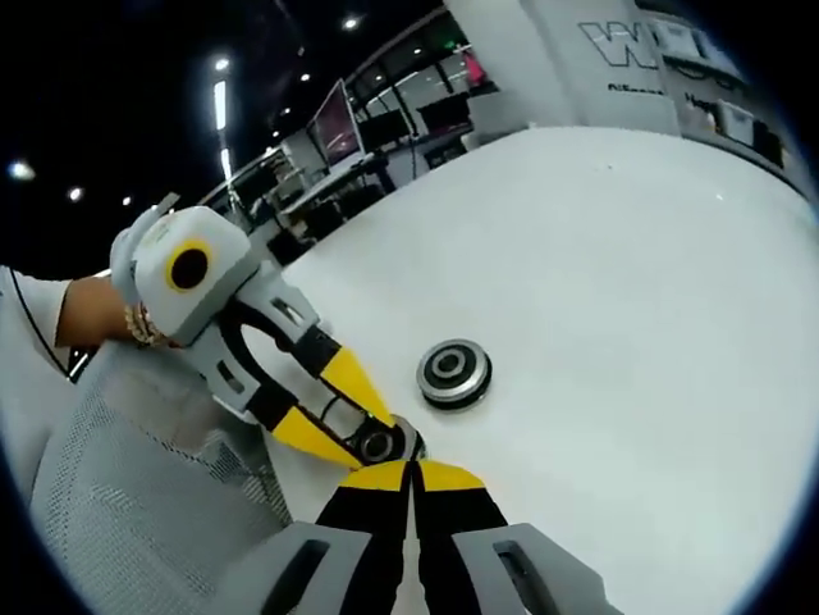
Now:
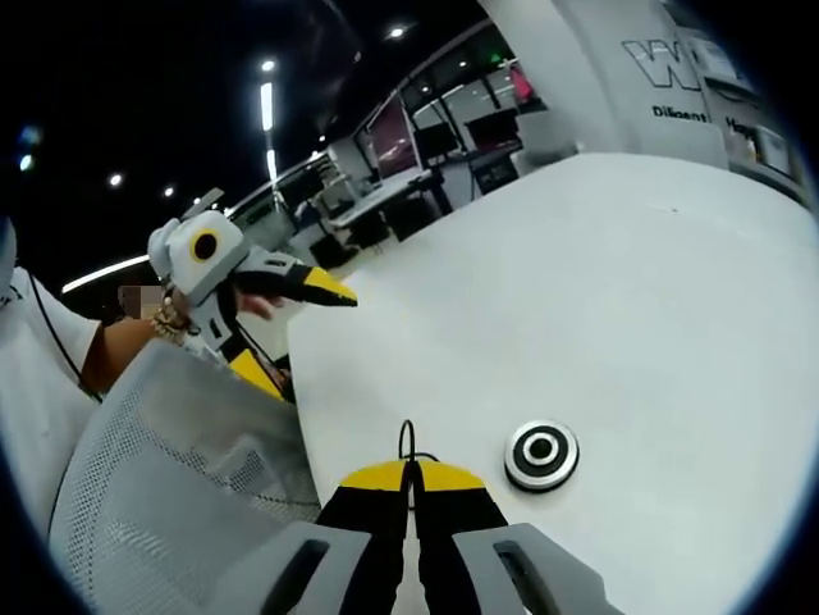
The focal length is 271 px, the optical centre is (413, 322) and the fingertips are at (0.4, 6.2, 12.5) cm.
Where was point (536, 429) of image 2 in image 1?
[446, 348]
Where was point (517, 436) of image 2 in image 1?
[429, 356]
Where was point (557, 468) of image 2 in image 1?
[465, 379]
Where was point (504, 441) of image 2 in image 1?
[418, 363]
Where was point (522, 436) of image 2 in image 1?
[433, 355]
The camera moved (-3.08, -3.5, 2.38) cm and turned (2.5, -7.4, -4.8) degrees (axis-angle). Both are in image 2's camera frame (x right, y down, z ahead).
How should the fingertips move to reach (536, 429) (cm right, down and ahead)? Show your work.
Same point in image 1: (446, 348)
Lens distortion: too large to triangulate
Estimated depth ≈ 13.1 cm
Right of the camera ≈ 6.8 cm
Down from the camera ≈ 6.0 cm
Offset = (right, down, depth) - fingertips = (6.8, 6.0, 13.1) - (0.4, 6.2, 12.5) = (6.4, -0.2, 0.6) cm
Is that point where the fingertips would close? no
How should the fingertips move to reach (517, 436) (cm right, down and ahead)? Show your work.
Same point in image 1: (429, 356)
Lens distortion: too large to triangulate
Estimated depth ≈ 13.5 cm
Right of the camera ≈ 5.8 cm
Down from the camera ≈ 6.4 cm
Offset = (right, down, depth) - fingertips = (5.8, 6.4, 13.5) - (0.4, 6.2, 12.5) = (5.4, 0.2, 1.0) cm
Is that point where the fingertips would close? no
